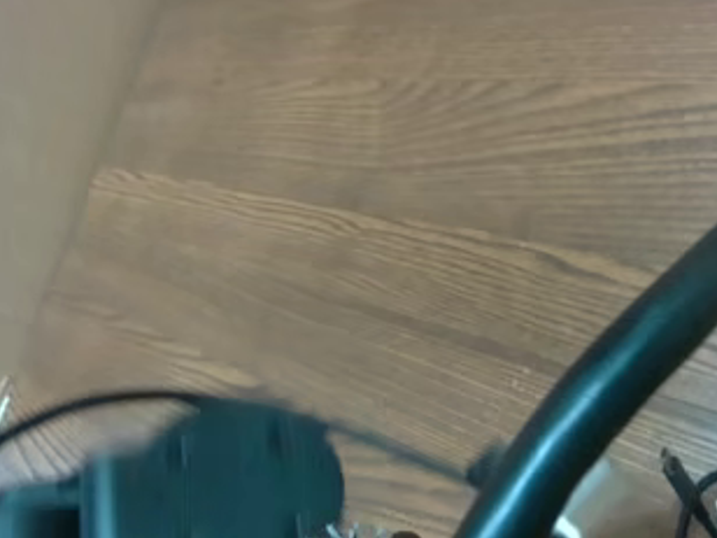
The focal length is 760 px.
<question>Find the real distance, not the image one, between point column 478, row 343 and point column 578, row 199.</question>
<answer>11.8 cm</answer>
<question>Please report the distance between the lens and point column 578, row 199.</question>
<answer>50.0 cm</answer>
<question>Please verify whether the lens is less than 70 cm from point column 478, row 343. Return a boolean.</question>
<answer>True</answer>
